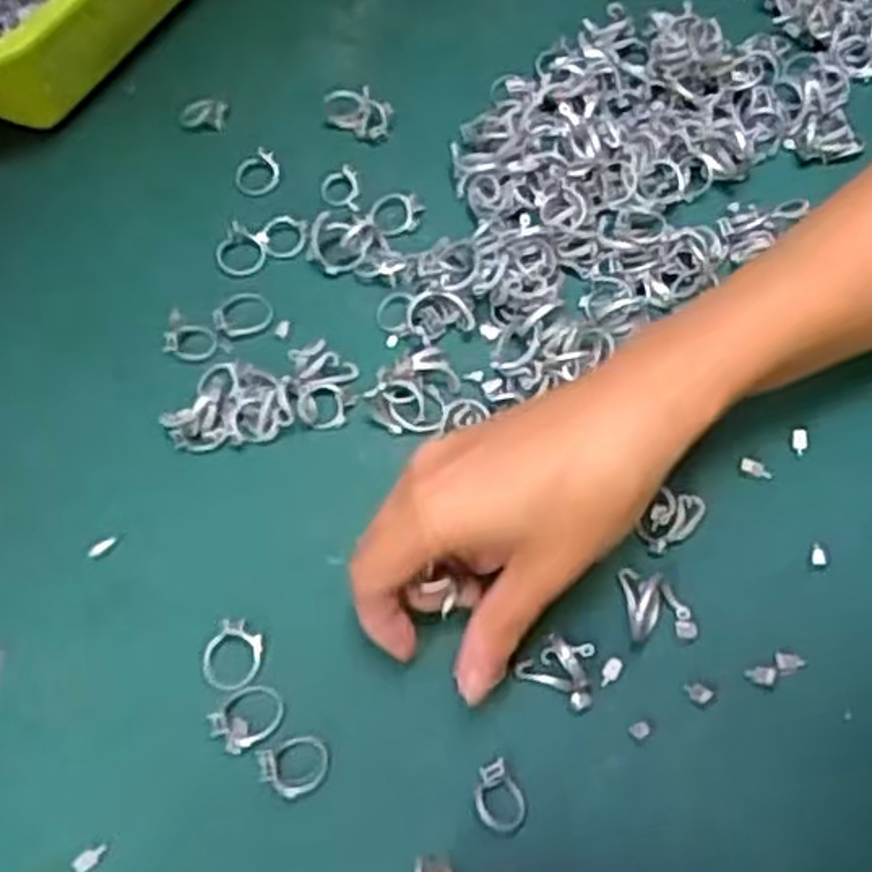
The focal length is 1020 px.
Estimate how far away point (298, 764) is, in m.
0.344
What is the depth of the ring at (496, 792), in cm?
33.9
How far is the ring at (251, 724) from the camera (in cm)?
35.9
